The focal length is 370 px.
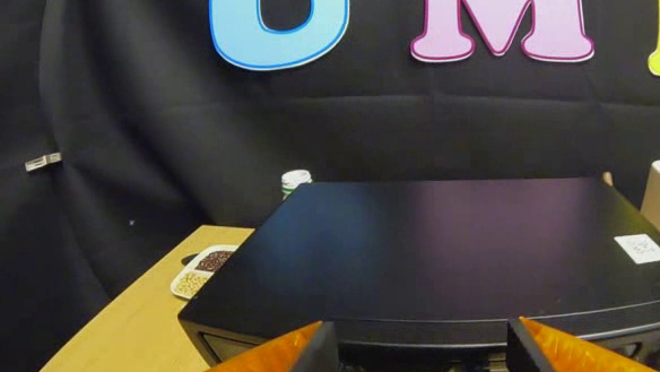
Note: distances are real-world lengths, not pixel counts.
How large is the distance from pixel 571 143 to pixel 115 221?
102.9 cm

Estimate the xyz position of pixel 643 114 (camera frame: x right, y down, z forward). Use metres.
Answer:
(0.617, -0.166, 0.534)

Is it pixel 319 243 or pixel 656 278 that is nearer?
pixel 656 278

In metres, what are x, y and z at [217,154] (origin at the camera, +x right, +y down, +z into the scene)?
(-0.235, -0.071, 0.740)

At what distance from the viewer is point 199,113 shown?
2.338 ft

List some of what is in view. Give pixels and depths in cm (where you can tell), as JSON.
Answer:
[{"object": "black toaster oven", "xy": [450, 250], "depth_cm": 21.7}, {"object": "green-capped bottle", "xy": [295, 180]}, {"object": "small dish", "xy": [203, 270]}]

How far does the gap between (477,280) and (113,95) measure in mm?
842

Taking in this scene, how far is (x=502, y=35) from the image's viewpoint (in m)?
0.554

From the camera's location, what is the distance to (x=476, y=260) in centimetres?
20.2

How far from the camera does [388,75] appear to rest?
626 millimetres

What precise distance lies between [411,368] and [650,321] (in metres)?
0.121

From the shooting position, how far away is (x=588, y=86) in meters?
0.547

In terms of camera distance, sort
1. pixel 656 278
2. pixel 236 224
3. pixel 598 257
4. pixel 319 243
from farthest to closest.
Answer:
1. pixel 236 224
2. pixel 319 243
3. pixel 598 257
4. pixel 656 278

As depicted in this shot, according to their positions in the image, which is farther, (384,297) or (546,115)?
(546,115)

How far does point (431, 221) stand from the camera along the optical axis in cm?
25.5

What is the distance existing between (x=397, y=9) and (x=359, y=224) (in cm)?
50.4

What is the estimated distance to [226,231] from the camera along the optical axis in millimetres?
706

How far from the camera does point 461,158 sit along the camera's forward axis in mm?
654
